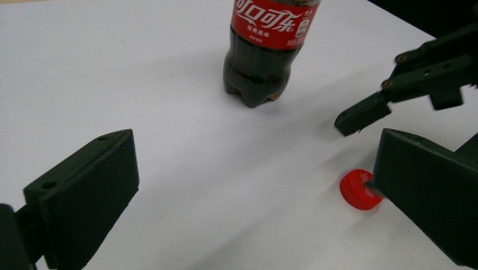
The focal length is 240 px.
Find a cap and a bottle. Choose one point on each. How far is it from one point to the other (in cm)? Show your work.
Cap: pixel (357, 189), depth: about 17.9 cm
Bottle: pixel (265, 51), depth: about 18.2 cm
Offset in the image plane: about 12.4 cm
Depth offset = 18.2 - 17.9 = 0.3 cm
Distance = sqrt(offset in the image plane^2 + depth offset^2) = sqrt(12.4^2 + 0.3^2) = 12.4 cm
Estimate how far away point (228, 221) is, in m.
0.159
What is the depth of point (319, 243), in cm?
16.0
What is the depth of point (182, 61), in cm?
25.5
